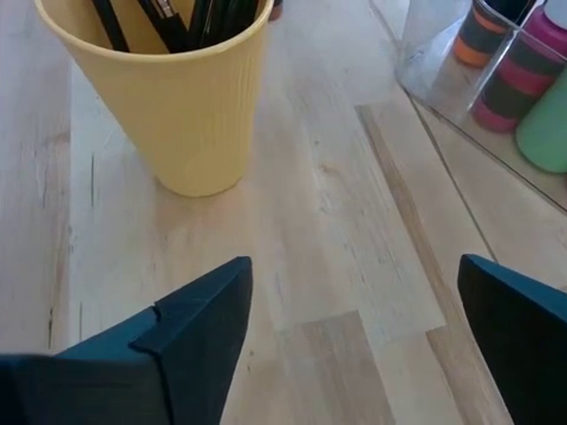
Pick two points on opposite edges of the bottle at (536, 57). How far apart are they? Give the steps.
True span ≈ 3.0 cm
Edges: (513, 43), (560, 72)
Span in the image = √((560 − 513)² + (72 − 43)²) = 55 px
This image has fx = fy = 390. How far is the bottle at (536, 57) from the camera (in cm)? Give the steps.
Distance = focal length × true span ÷ span in the image = 390 × 3.0 ÷ 55 = 21.3 cm
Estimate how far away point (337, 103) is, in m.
0.269
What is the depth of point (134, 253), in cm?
19.7
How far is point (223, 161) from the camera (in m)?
0.195
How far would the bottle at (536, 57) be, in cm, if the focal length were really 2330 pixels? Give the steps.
Distance = focal length × true span ÷ span in the image = 2330 × 3.0 ÷ 55 = 127.1 cm
